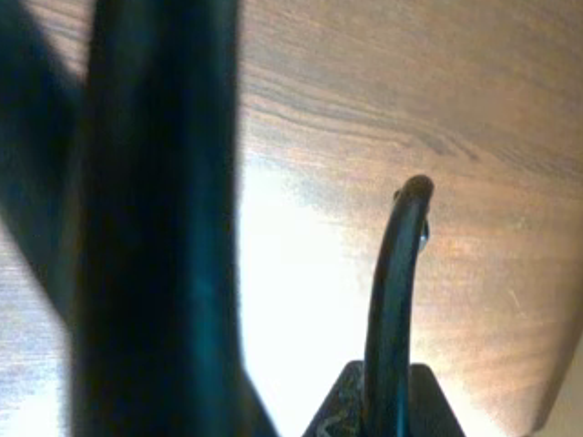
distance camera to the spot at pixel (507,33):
0.50 m
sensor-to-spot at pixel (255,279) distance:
0.46 m
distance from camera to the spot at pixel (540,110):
0.57 m
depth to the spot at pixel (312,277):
0.49 m
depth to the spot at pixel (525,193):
0.61 m
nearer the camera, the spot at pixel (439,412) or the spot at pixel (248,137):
The spot at pixel (439,412)
